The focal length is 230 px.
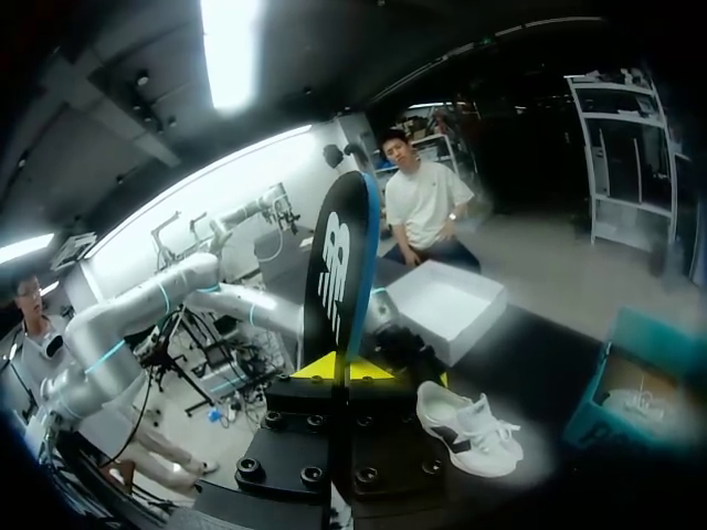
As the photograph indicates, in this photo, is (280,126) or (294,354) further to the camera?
(280,126)

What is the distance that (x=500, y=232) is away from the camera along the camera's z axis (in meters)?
2.620

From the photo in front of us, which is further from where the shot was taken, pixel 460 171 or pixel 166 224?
pixel 460 171

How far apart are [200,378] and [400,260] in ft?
6.408

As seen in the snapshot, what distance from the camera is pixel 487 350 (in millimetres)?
534

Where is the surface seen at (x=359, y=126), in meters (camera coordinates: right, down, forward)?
(0.308, -3.260, 4.679)

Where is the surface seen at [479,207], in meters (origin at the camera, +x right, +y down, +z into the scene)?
(2.093, -0.950, 3.137)

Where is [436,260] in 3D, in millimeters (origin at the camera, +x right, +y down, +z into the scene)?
(597, -51, 1458)

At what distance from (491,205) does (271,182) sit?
13.566ft

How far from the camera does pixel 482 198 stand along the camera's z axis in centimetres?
309.0

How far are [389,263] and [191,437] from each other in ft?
7.326

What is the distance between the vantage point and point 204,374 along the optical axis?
1.632 meters

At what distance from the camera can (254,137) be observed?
3.987 meters

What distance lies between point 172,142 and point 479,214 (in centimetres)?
554.7

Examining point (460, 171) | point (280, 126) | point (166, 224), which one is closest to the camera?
point (166, 224)

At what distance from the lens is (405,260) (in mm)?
1547

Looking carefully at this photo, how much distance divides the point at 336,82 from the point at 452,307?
520.5cm

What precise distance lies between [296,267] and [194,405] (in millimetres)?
1782

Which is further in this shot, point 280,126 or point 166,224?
point 280,126

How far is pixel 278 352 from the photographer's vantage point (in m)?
2.068

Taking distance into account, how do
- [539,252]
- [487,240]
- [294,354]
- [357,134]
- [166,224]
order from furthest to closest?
1. [357,134]
2. [487,240]
3. [539,252]
4. [166,224]
5. [294,354]

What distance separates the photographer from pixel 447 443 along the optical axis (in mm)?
330

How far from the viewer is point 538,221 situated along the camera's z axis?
7.906ft
